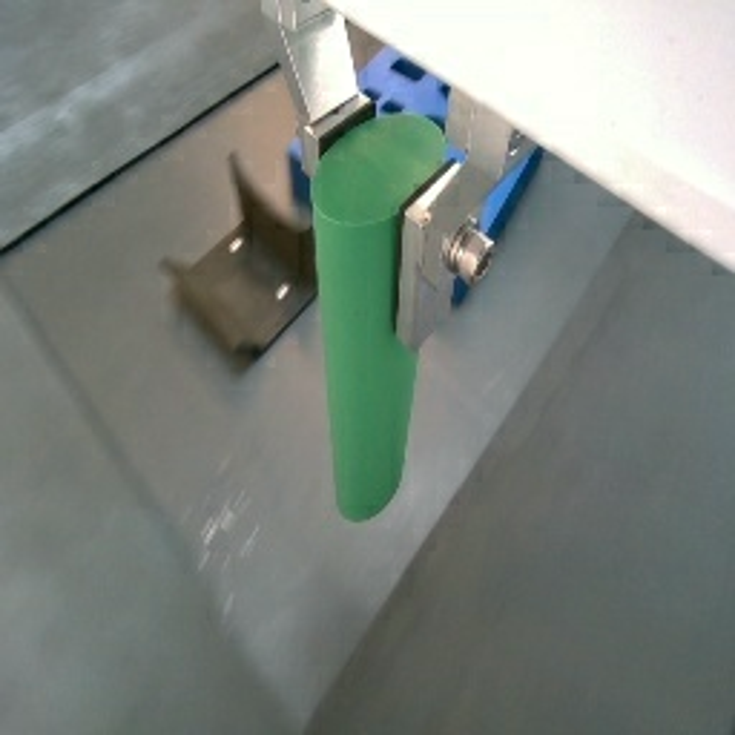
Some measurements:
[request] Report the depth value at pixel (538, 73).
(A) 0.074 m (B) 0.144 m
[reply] A
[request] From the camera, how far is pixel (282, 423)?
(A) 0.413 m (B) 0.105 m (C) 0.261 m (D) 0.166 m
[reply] A
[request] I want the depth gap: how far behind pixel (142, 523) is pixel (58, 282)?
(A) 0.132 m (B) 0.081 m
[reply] A
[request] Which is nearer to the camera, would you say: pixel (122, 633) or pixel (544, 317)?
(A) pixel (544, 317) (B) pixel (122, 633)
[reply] B
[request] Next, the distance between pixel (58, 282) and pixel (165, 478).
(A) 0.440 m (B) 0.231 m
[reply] B
